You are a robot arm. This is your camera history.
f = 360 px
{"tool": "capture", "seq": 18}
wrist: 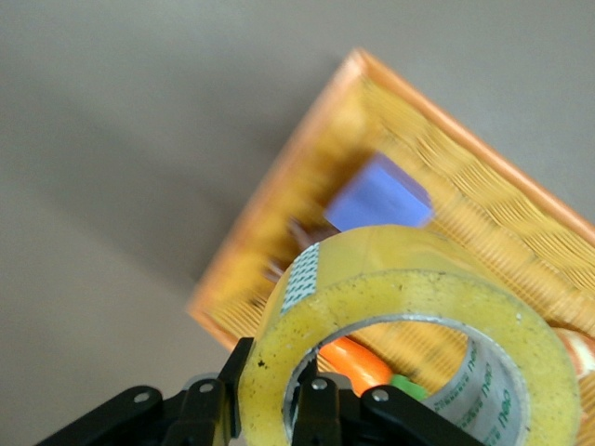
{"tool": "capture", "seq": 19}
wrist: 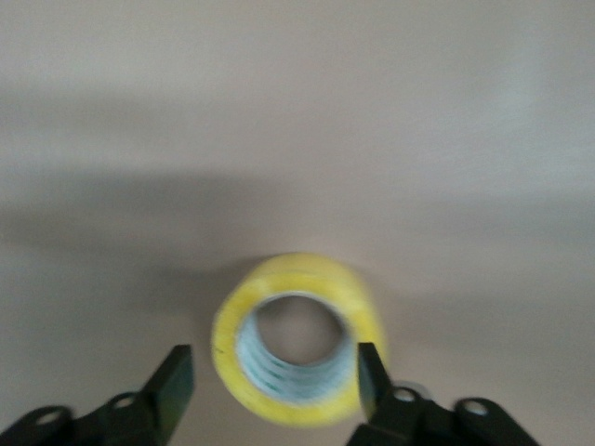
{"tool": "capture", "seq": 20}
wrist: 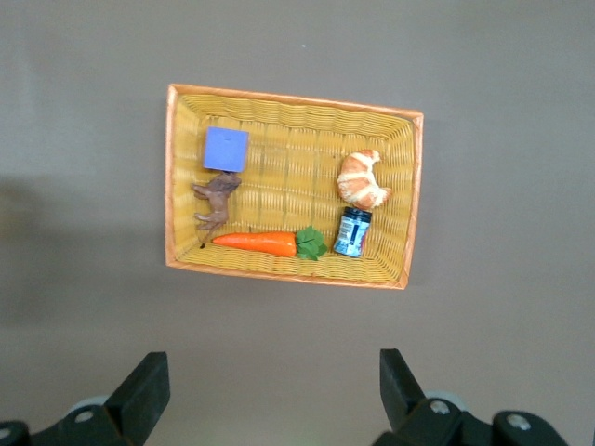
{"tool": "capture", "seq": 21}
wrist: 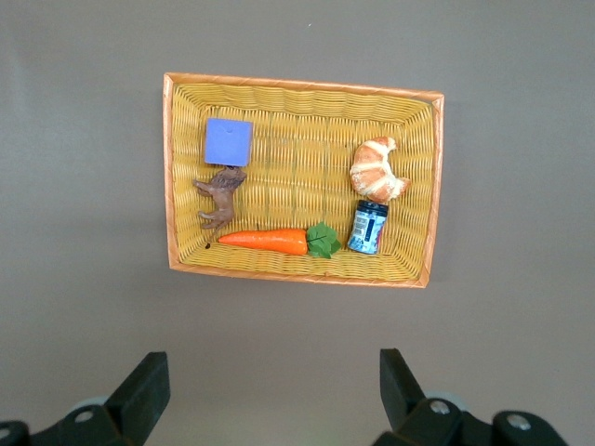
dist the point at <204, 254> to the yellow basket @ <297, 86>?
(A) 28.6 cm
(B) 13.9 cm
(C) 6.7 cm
A
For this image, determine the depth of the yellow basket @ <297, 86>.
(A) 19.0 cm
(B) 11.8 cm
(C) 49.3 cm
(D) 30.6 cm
C
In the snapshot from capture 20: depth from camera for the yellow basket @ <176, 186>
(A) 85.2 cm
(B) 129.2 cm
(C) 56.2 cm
C
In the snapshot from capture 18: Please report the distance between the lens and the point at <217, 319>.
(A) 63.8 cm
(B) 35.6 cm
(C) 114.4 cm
B
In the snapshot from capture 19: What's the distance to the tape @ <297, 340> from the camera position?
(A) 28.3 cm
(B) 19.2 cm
A
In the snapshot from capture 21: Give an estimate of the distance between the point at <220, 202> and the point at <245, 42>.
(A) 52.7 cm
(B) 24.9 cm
B
